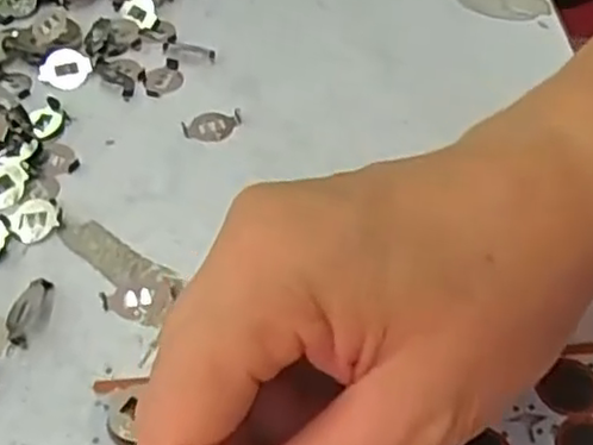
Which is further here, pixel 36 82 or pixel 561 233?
pixel 36 82

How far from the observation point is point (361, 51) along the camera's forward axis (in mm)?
335

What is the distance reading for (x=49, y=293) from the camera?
0.24 m

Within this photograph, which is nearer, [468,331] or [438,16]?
[468,331]

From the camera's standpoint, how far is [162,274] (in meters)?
0.25

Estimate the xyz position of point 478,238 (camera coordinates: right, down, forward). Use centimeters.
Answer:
(3.7, 0.3, 16.0)

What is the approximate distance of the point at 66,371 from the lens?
228mm

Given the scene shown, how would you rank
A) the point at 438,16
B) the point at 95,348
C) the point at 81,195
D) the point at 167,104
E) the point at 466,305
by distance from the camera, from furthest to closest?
the point at 438,16
the point at 167,104
the point at 81,195
the point at 95,348
the point at 466,305

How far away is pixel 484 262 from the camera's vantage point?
0.16 metres

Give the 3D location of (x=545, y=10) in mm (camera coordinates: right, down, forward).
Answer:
(112, -96, 353)

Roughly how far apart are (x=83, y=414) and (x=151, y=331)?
1.29 inches

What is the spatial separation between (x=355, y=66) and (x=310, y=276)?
0.19 meters

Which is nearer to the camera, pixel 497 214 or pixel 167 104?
pixel 497 214

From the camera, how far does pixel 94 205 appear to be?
10.67 inches

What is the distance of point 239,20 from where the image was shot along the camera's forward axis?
346mm

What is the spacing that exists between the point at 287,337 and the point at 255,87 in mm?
179

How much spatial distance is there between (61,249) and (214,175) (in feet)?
0.20

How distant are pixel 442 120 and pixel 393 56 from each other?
50 millimetres

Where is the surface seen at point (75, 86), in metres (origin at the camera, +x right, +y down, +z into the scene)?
(-0.091, -0.056, 0.312)

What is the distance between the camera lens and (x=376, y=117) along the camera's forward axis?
30.6 centimetres

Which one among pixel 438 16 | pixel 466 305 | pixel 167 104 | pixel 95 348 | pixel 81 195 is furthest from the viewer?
pixel 438 16

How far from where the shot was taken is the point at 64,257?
25.5 cm

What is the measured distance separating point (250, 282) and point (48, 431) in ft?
0.32
